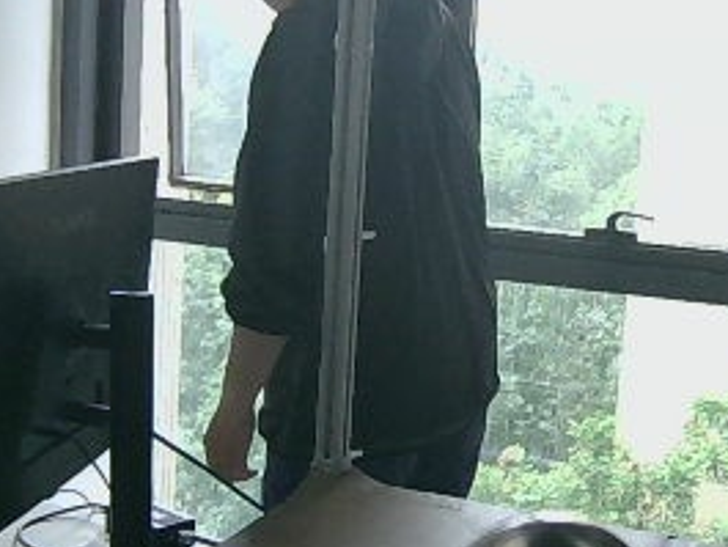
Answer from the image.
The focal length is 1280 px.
Pixel (344, 199) — depth? Tell me briefly. Answer: 1.38 m or so.
Pixel (135, 169) — depth? Tell me briefly. Answer: 1.43 m or so.
Pixel (28, 281) — depth? Tell me briefly. Answer: 1.19 m or so.
Pixel (72, 526) — depth? Tell me briefly. Answer: 1.56 m or so.
Pixel (374, 512) — depth? Tell me briefly. Answer: 1.36 m or so.
Pixel (1, 523) — depth? Tell me briefly. Answer: 1.19 m or so.
